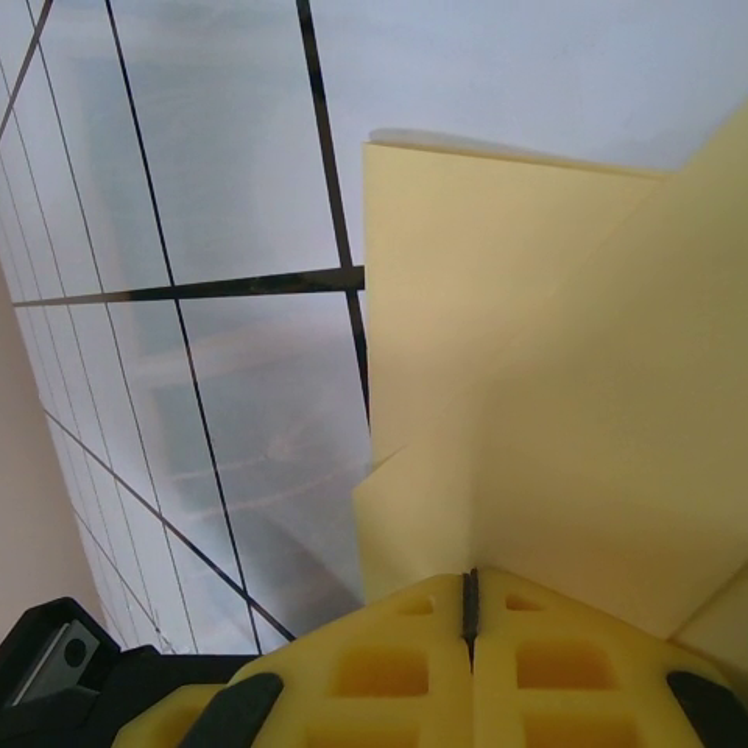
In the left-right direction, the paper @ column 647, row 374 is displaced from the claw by 17 mm right.
